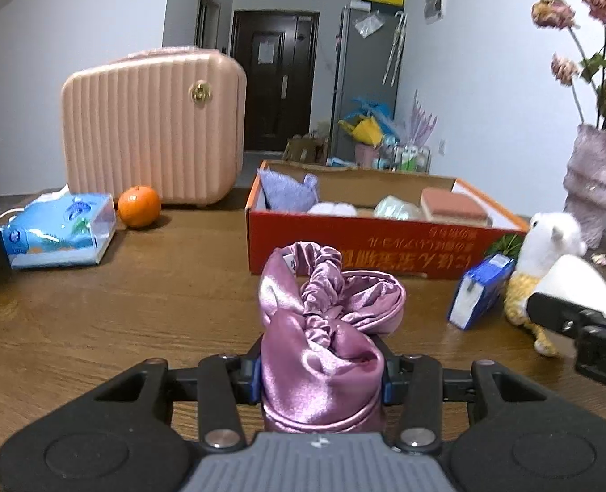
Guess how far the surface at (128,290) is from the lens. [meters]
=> 0.296
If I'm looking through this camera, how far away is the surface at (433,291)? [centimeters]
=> 32.9
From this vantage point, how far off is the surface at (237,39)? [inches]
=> 157.0
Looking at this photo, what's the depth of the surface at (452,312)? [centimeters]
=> 27.9
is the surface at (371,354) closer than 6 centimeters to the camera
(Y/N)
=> N
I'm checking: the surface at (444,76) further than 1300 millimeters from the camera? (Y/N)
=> Y
